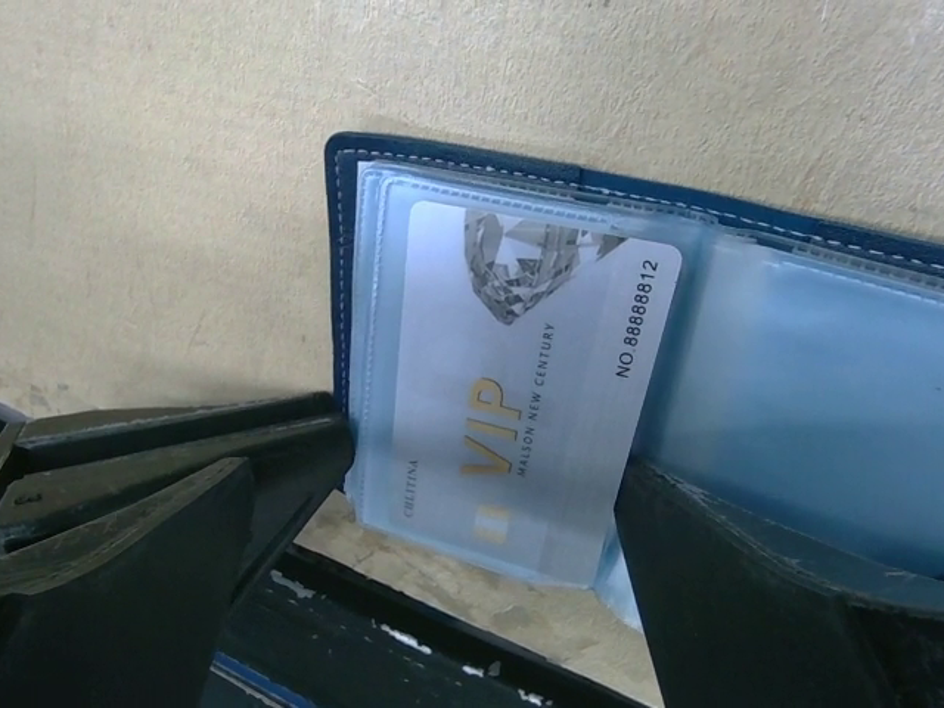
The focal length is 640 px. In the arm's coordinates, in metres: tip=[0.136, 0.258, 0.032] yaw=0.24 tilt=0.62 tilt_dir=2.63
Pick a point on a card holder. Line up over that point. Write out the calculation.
Card holder: at (847, 406)
Going straight down, the gripper lands at: (448, 453)
Error right in the image ≈ 0.080 m
Error up in the image ≈ 0.028 m
Image right, in the arm's axes = (cos(yaw), sin(yaw)) = (cos(0.24), sin(0.24)) = (0.971, 0.238)
Image up, in the arm's axes = (-sin(yaw), cos(yaw)) = (-0.238, 0.971)
Move = error right × image right + error up × image up = 0.080 × (0.971, 0.238) + 0.028 × (-0.238, 0.971) = (0.071, 0.046) m
New position = tip + move = (0.136, 0.258) + (0.071, 0.046) = (0.207, 0.304) m
Distance to move = √(0.071² + 0.046²) = 0.085 m
Lined up to begin with (within 0.02 m)? 0.085 ≥ 0.02, so no
